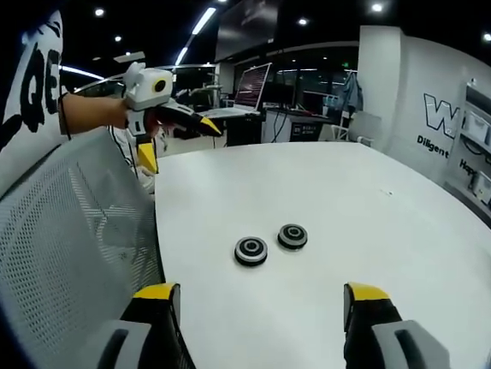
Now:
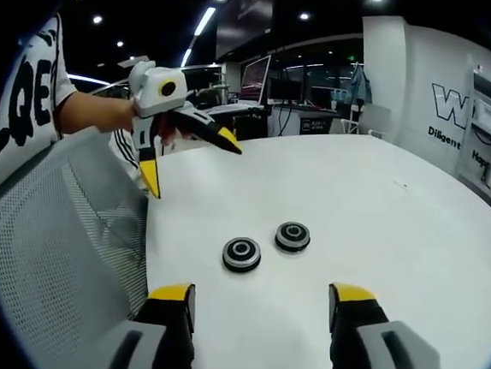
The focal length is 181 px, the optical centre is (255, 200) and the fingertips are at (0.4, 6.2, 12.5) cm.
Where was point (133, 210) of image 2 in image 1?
[139, 210]
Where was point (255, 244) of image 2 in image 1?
[263, 242]
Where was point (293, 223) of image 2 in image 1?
[294, 225]
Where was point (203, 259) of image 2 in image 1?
[214, 255]
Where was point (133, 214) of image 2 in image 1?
[138, 215]
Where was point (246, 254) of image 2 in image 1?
[256, 251]
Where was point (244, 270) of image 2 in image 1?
[254, 264]
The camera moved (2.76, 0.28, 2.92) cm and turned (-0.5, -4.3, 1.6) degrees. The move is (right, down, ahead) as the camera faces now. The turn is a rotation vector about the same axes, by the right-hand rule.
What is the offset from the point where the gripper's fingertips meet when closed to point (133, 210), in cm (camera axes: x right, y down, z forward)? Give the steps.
In image 1: (139, 210)
Lens distortion: too large to triangulate
Estimated depth ≈ 25.4 cm
Right of the camera ≈ -20.5 cm
Down from the camera ≈ 1.6 cm
Offset = (right, down, depth) - fingertips = (-20.5, 1.6, 25.4) - (0.4, 6.2, 12.5) = (-20.9, -4.6, 12.9) cm
Between the fingers? no
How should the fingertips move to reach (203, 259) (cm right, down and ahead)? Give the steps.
In image 1: (214, 255)
Lens distortion: small
Corrected for the turn = (214, 255) rotated by (0.5, 4.3, -1.6) degrees = (230, 253)
Parallax in x = 230 - 203 = 27 px
Pixels from centre = 230 - 255 = -25 px
Depth = (focal length × move right - pixels from centre × move ahead) / parallax = (181 × 2.76 - (-25) × 2.92) / 27 = (499.56 - (-73)) / 27 = 572.56 / 27 = 21.2 cm
Right of the camera ≈ -6.5 cm
Down from the camera ≈ 7.4 cm
Offset = (right, down, depth) - fingertips = (-6.5, 7.4, 21.2) - (0.4, 6.2, 12.5) = (-6.9, 1.2, 8.7) cm
Between the fingers? no
